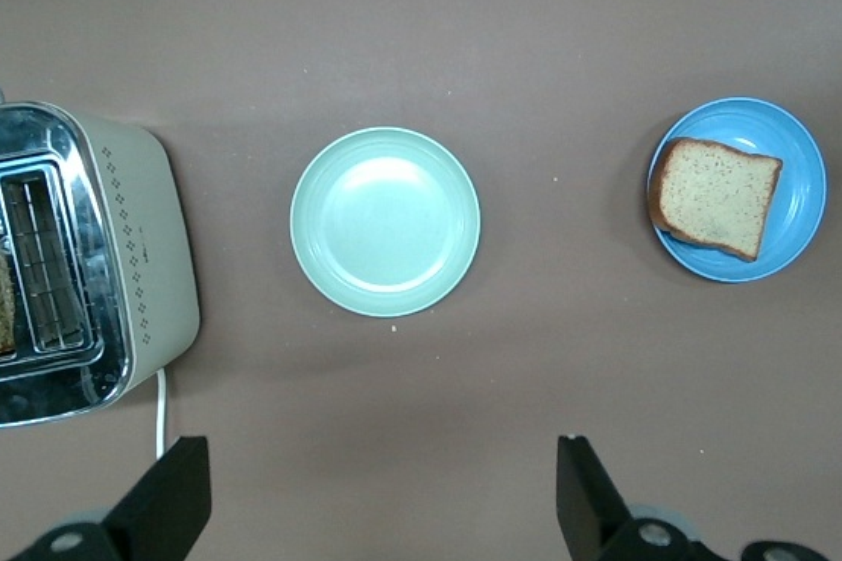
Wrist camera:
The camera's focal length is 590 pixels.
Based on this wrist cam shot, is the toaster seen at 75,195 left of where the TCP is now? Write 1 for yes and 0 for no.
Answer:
1
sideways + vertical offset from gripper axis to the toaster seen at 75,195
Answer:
left 25.6 cm, up 6.0 cm
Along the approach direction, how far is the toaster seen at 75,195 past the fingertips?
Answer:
about 28.8 cm
